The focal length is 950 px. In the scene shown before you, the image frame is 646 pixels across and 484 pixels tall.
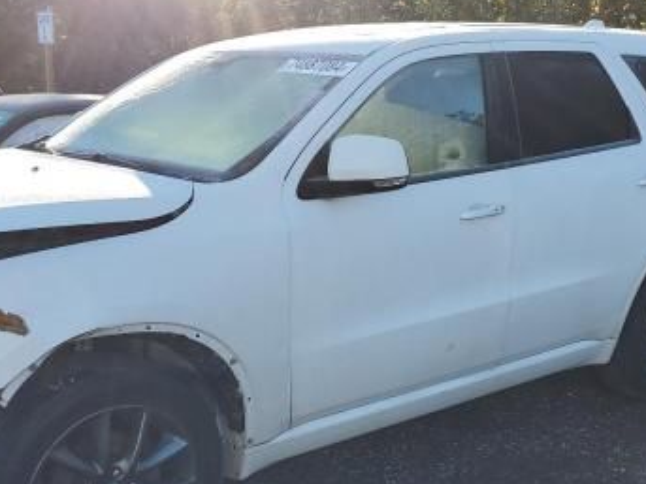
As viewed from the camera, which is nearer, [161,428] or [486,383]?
[161,428]

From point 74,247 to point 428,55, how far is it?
164 cm

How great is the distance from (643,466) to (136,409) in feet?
8.01

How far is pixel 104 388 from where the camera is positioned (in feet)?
9.03

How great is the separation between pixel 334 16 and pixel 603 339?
1471 cm

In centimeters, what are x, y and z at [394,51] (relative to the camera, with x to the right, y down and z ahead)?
(26, -70, 358)

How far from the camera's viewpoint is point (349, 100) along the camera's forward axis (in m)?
3.38

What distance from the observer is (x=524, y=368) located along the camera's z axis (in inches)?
161

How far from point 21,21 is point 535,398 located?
22915 millimetres

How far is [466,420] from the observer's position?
4.61m

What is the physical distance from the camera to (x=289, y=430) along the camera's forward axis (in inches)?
130

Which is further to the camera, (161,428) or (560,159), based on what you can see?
(560,159)

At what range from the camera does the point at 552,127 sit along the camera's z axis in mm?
4085

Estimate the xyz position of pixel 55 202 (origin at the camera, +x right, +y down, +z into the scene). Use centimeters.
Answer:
(-78, -12, 277)

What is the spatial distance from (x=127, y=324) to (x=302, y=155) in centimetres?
87

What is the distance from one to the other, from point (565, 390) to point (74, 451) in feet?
9.93

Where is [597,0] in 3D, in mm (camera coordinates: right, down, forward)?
(4383, -3834, 15794)

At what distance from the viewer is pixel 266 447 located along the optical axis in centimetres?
326

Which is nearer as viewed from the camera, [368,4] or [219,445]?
[219,445]

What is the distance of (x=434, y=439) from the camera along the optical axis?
14.4 ft

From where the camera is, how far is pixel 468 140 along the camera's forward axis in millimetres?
3793

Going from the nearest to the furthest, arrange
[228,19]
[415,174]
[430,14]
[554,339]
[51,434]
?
[51,434] → [415,174] → [554,339] → [430,14] → [228,19]

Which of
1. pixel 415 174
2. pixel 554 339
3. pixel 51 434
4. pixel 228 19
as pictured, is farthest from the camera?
pixel 228 19
